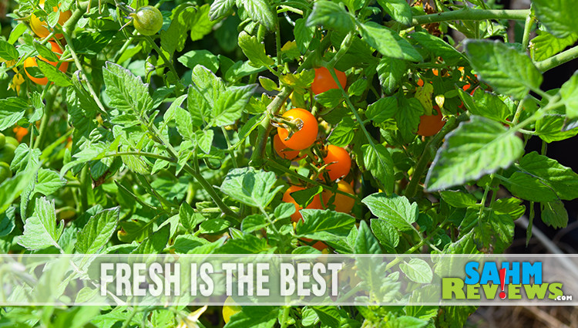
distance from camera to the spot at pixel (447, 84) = 45.1 centimetres
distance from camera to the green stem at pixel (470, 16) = 41.6 centimetres
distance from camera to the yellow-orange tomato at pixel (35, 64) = 51.4 centimetres
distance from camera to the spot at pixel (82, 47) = 48.1 centimetres
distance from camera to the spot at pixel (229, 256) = 36.4 centimetres
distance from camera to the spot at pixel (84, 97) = 46.5 centimetres
